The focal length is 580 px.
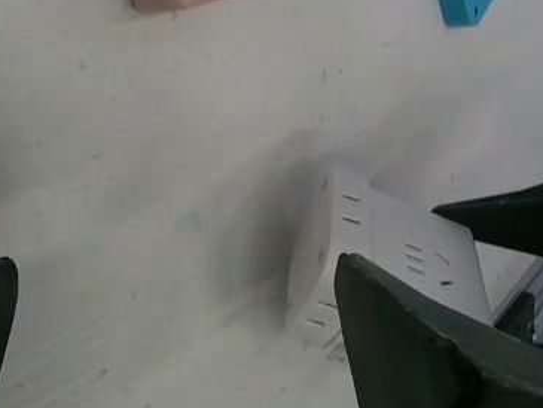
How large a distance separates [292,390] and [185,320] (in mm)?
101

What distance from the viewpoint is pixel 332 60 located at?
29.1 centimetres

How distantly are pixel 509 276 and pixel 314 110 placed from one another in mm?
382

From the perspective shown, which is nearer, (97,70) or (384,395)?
(384,395)

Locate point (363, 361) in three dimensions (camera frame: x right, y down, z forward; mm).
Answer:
(19, 33, 129)

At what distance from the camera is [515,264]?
59.9 centimetres

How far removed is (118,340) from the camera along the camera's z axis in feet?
0.706

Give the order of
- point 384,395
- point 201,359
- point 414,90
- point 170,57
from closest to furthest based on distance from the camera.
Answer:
point 384,395 → point 170,57 → point 201,359 → point 414,90

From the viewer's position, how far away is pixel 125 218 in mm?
207

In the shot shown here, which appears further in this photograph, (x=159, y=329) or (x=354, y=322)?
(x=159, y=329)

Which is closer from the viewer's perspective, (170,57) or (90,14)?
(90,14)

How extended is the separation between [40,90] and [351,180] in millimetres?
138

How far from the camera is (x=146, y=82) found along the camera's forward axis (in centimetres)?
20.3

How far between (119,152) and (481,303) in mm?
158

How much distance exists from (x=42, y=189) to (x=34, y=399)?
7.2 cm

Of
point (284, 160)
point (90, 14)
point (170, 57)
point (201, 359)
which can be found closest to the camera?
point (90, 14)

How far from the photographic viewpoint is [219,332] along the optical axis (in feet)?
0.854

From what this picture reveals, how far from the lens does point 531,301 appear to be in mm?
620

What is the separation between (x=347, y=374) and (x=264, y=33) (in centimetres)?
21.6

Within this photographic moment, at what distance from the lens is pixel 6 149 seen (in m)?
0.166

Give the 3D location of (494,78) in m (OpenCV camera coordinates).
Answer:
(0.174, -0.099, 0.468)

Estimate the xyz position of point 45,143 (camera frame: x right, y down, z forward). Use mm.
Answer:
(-71, -19, 176)

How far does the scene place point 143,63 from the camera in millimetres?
200
